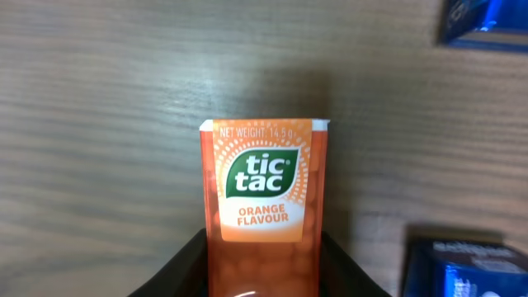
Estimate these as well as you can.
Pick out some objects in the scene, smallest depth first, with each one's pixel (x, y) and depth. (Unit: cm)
blue box: [500, 25]; 8.2 cm
blue box: [437, 268]; 9.4 cm

